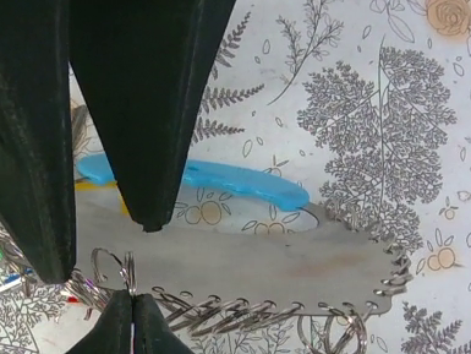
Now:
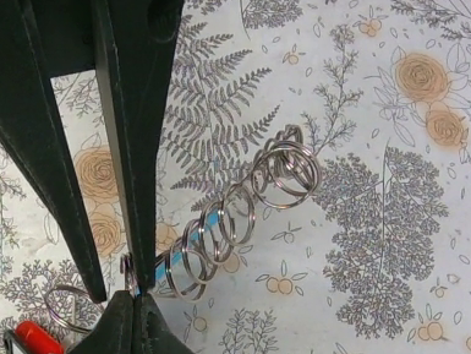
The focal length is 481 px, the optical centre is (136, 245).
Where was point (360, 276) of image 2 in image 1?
[359, 207]
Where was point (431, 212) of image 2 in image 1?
[436, 120]
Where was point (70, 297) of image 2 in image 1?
[34, 279]
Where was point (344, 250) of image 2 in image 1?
[339, 180]
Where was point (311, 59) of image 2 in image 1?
out of view
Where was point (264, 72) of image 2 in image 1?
out of view
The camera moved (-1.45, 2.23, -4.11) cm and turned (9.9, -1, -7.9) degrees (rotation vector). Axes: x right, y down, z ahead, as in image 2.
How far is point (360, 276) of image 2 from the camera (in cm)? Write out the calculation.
In image 1: (359, 207)
Lens distortion: small
Without the rotation = (359, 207) rotated by (-9.9, 1, 7.9) degrees = (368, 322)
Disparity in y = 322 - 276 = 46 px
Pixels from centre = 322 - 245 = 77 px
Depth = (focal length * move down - pixels from centre * move ahead) / disparity = (481 * 2.23 - 77 * (-4.11)) / 46 = (1072.63 - (-316.47)) / 46 = 1389.1 / 46 = 30.2 cm
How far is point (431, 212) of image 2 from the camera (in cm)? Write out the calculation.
In image 1: (436, 120)
Lens distortion: small
Without the rotation = (436, 120) rotated by (-9.9, 1, 7.9) degrees = (450, 247)
Disparity in y = 247 - 212 = 35 px
Pixels from centre = 247 - 245 = 2 px
Depth = (focal length * move down - pixels from centre * move ahead) / disparity = (481 * 2.23 - 2 * (-4.11)) / 35 = (1072.63 - (-8.22)) / 35 = 1080.85 / 35 = 30.9 cm
